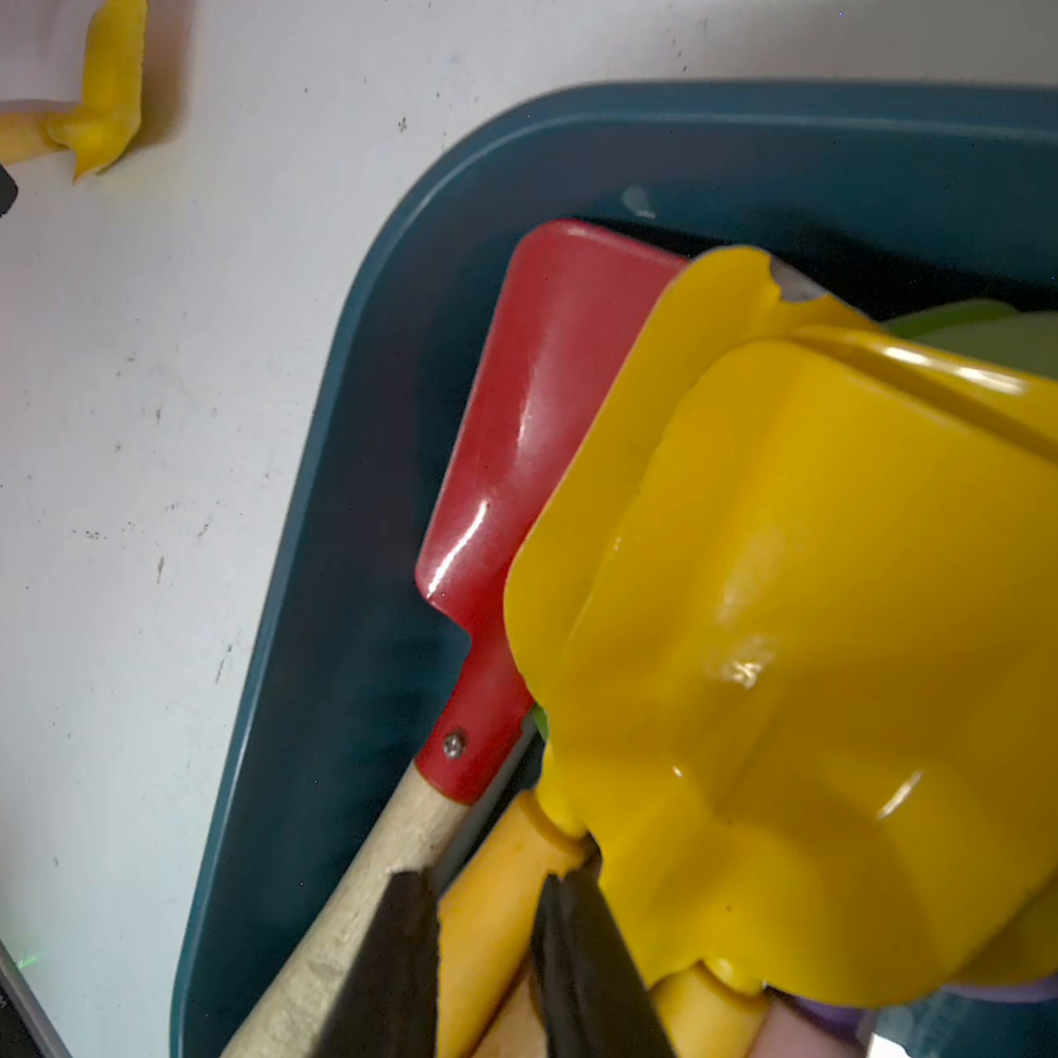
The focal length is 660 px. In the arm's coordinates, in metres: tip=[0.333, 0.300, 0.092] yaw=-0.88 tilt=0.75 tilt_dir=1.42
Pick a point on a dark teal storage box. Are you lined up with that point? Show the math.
Dark teal storage box: at (918, 150)
Where the gripper would land if it went straight down: (601, 838)
Error right in the picture: about 0.053 m
Error up in the picture: about 0.097 m
Picture right, in the arm's axes = (cos(yaw), sin(yaw)) = (cos(-0.88), sin(-0.88)) = (0.637, -0.771)
Picture up, in the arm's axes = (-sin(yaw), cos(yaw)) = (0.771, 0.637)
Move = error right * picture right + error up * picture up = 0.053 * (0.637, -0.771) + 0.097 * (0.771, 0.637) = (0.109, 0.021) m
New position = tip + move = (0.333, 0.300) + (0.109, 0.021) = (0.442, 0.321) m
Length of the move = sqrt(0.109^2 + 0.021^2) = 0.111 m
Lined up (within 0.02 m)? 0.111 >= 0.02, so no
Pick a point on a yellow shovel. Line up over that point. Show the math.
Yellow shovel: at (867, 660)
Where the gripper would land if it went straight down: (601, 838)
Error right in the picture: about 0.044 m
Error up in the picture: about 0.035 m
Picture right, in the arm's axes = (cos(yaw), sin(yaw)) = (cos(-0.88), sin(-0.88)) = (0.637, -0.771)
Picture up, in the arm's axes = (-sin(yaw), cos(yaw)) = (0.771, 0.637)
Move = error right * picture right + error up * picture up = 0.044 * (0.637, -0.771) + 0.035 * (0.771, 0.637) = (0.055, -0.012) m
New position = tip + move = (0.333, 0.300) + (0.055, -0.012) = (0.388, 0.288) m
Length of the move = sqrt(0.055^2 + (-0.012)^2) = 0.056 m
Lined up to begin with (within 0.02 m)? 0.056 >= 0.02, so no
